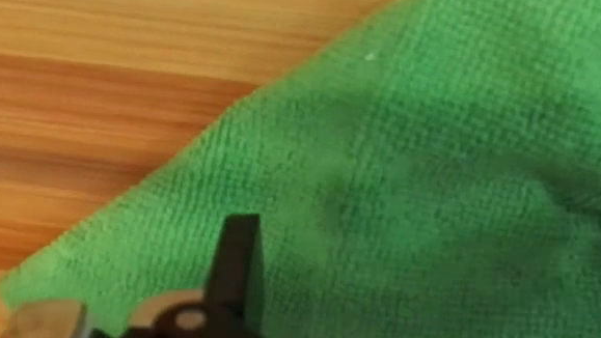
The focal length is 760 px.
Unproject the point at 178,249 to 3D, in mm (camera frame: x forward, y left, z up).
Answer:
(185, 29, -19)

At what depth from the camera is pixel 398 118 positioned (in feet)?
0.541

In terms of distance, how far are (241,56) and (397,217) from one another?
0.055 m

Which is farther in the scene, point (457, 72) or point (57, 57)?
point (57, 57)

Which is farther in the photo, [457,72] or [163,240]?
[163,240]

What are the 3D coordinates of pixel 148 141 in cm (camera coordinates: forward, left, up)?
(19.6, 3.8, 0.7)

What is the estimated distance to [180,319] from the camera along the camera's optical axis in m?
0.114

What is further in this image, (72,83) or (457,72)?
(72,83)

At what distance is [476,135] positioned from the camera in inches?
6.42

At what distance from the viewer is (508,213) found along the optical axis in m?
0.171

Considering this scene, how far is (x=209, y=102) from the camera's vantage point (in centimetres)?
19.1

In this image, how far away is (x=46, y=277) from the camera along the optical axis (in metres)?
0.193

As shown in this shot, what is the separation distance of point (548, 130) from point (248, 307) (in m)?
0.075

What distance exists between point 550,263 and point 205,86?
93 millimetres

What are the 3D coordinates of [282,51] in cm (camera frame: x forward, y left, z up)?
(18.5, 0.4, 2.9)

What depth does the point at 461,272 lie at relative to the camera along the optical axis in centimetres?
17.7

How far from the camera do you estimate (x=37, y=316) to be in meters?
0.112

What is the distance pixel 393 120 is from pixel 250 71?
4.2cm

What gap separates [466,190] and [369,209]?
0.022 m

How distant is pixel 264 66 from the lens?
187 mm

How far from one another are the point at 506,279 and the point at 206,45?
0.091 m
